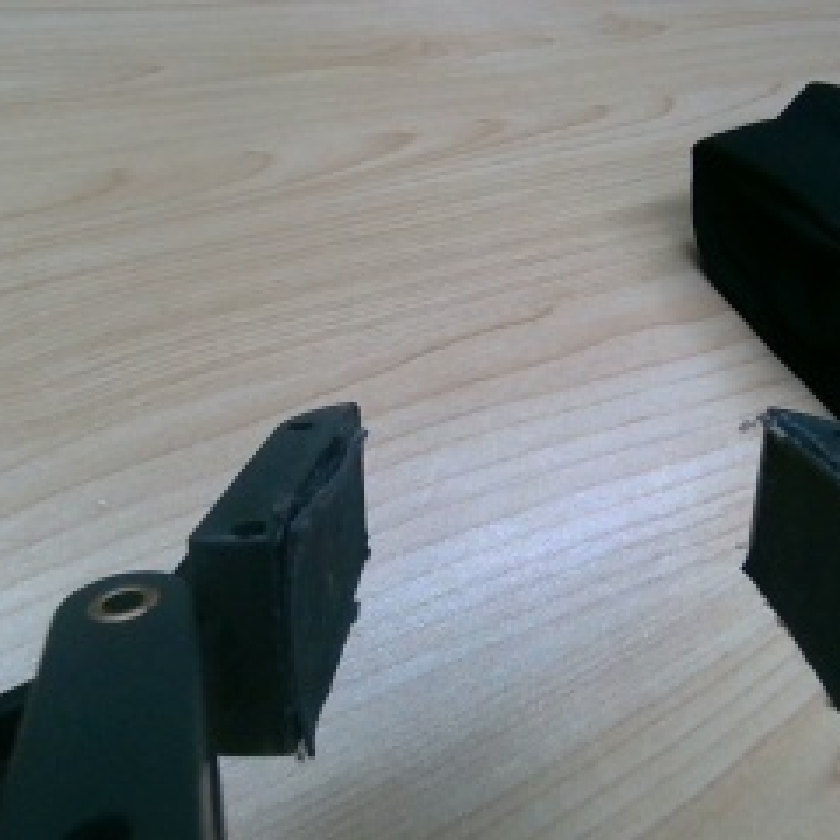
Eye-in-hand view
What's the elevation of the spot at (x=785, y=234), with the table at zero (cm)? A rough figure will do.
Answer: 3
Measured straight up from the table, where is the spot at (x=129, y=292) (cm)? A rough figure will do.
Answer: 0
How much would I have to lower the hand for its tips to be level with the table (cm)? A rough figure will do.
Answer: 5
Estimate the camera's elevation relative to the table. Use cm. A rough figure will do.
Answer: 14
